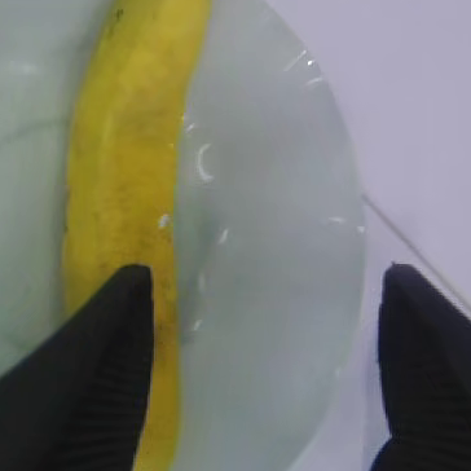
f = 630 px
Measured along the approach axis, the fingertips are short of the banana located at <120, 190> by 10.4 cm.
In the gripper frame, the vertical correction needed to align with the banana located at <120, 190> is 2.4 cm down.
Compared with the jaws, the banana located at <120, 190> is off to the left.
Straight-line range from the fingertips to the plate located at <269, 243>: 15.4 cm.
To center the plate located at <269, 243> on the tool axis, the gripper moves 0.2 cm right and 6.6 cm down.
